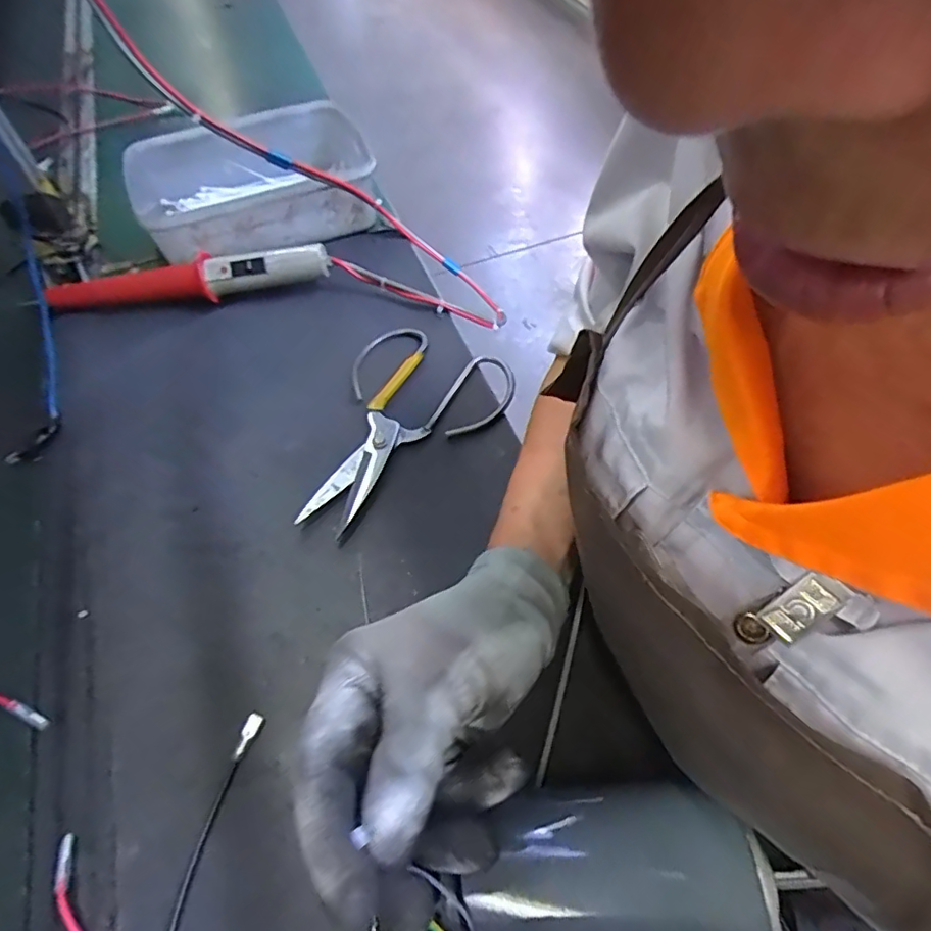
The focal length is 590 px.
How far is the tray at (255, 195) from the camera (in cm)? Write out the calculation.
Edges: (131, 208), (374, 158)
True span: about 24.9 cm
Span in pixels = sqrt((374 - 131)^2 + (208 - 158)^2) = 248 px
Distance from the camera = focal length * true span / span in pixels = 590 * 24.9 / 248 = 59.2 cm
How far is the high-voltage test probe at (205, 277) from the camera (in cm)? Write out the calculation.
Edges: (44, 294), (330, 266)
True span: about 25.7 cm
Span in pixels = sqrt((330 - 44)^2 + (294 - 266)^2) = 287 px
Distance from the camera = focal length * true span / span in pixels = 590 * 25.7 / 287 = 52.8 cm
